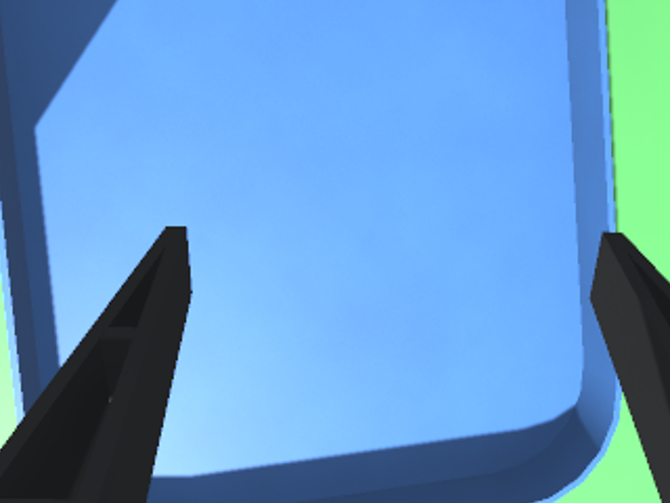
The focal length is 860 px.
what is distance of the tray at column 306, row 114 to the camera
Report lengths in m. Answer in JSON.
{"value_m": 0.276}
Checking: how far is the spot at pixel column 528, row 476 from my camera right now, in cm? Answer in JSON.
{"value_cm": 30.2}
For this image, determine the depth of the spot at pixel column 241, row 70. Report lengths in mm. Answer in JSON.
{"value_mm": 270}
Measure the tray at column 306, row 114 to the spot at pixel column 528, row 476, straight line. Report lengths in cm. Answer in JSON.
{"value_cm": 14.3}
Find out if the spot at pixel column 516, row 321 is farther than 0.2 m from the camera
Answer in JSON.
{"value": true}
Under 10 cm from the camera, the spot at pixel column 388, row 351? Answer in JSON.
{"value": false}
